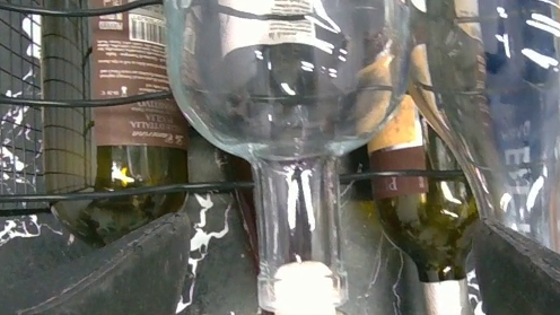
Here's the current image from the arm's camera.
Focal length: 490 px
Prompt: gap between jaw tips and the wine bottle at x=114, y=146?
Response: 14.7 cm

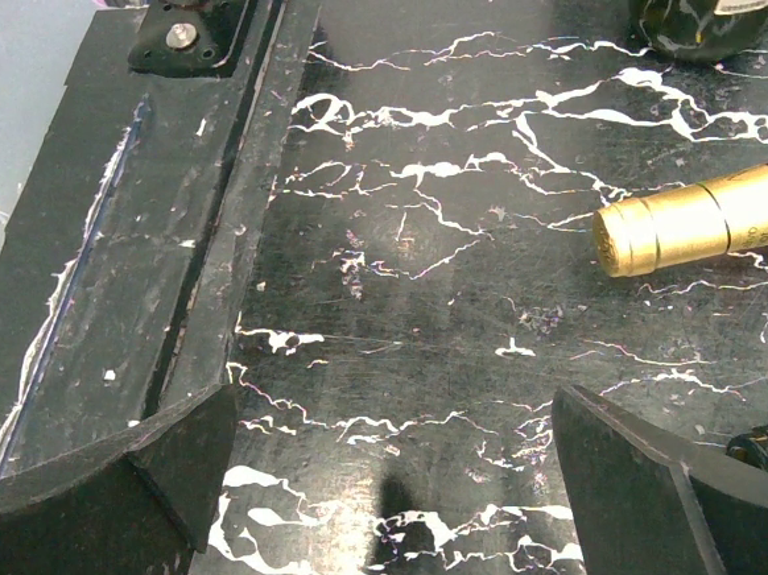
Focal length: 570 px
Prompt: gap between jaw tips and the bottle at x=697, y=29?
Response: 24.9 cm

